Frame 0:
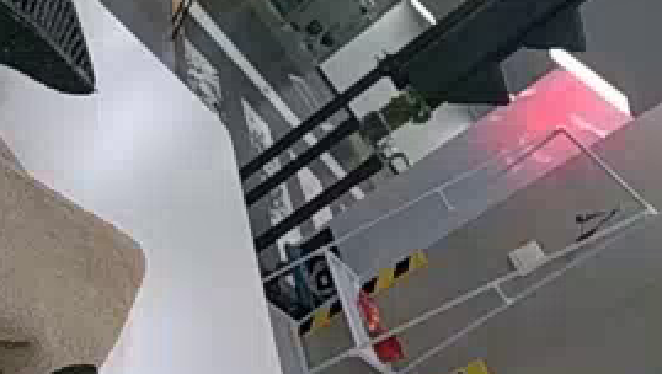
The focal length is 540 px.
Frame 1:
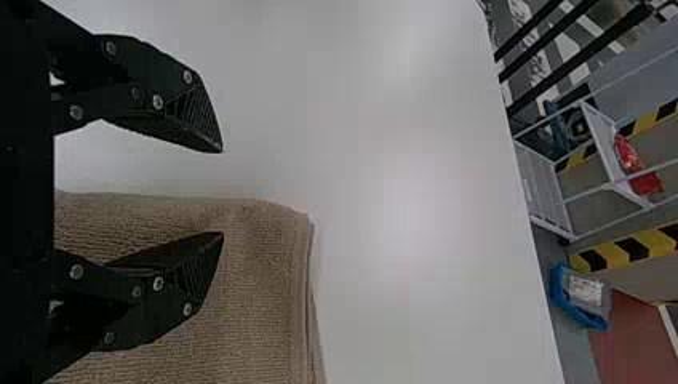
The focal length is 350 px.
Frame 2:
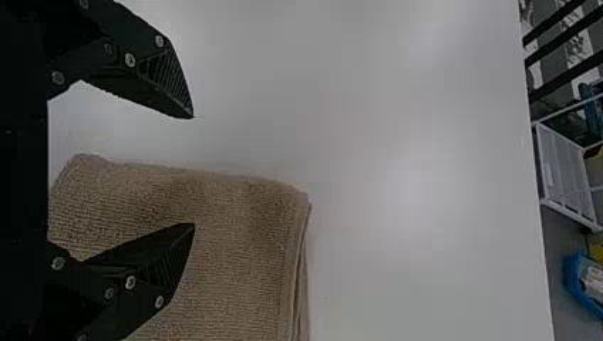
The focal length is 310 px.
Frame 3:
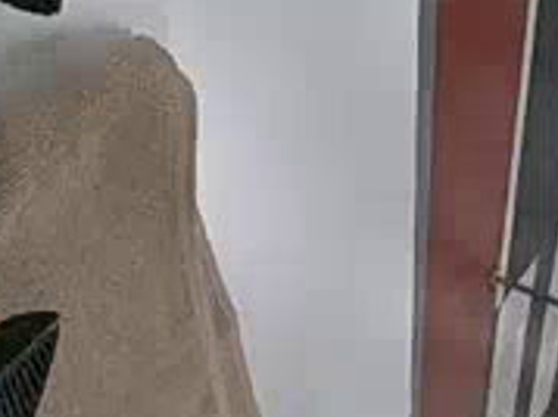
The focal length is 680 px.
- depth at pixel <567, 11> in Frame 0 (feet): 6.9
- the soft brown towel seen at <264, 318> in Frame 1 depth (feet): 0.7
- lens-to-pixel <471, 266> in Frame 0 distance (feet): 7.6
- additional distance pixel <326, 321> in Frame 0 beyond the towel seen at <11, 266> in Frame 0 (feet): 7.6
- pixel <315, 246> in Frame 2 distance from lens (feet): 0.8
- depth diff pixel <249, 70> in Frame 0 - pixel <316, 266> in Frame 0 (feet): 10.0
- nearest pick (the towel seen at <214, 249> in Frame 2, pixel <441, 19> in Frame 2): towel seen at <214, 249> in Frame 2
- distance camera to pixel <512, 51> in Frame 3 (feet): 9.3
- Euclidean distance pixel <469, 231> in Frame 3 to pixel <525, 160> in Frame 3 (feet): 2.1
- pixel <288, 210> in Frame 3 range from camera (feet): 1.5
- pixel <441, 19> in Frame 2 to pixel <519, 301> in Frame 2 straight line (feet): 1.3
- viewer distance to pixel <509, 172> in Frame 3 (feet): 10.8
